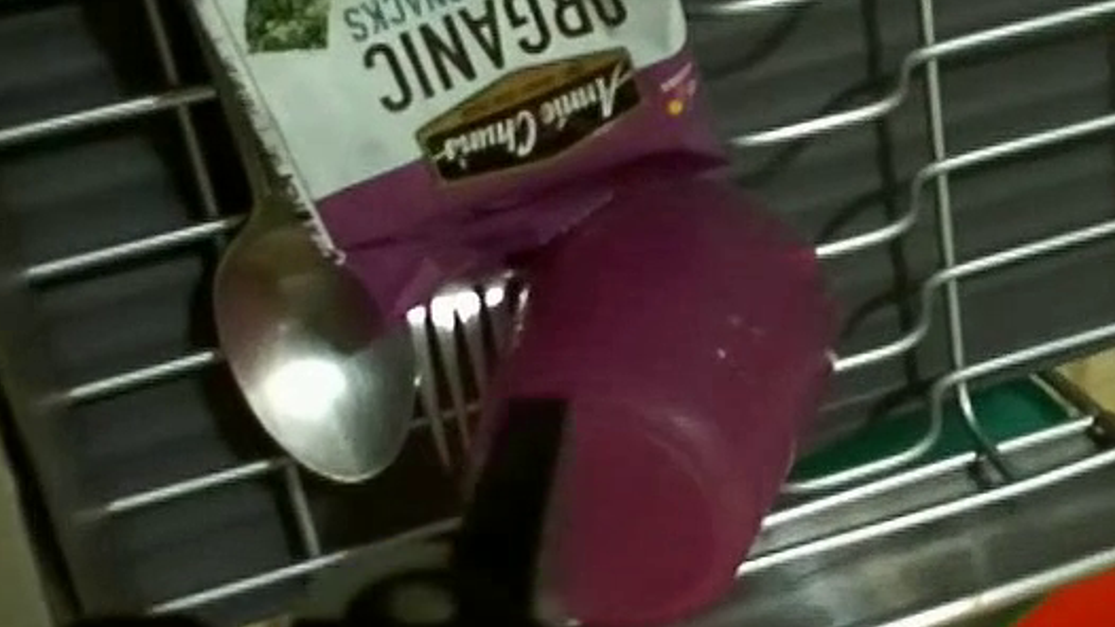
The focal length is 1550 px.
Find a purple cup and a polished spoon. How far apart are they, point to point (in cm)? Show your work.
Purple cup: pixel (673, 329), depth ≈ 30.6 cm
Polished spoon: pixel (314, 350), depth ≈ 34.5 cm
Difference in the image plane ≈ 8.0 cm
Depth difference = 34.5 − 30.6 = 3.9 cm
Distance = √(difference in the image plane² + depth difference²) = √(8.0² + 3.9²) = 8.9 cm
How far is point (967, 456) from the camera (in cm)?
42.3
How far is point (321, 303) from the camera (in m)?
0.341
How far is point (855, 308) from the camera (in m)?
0.434
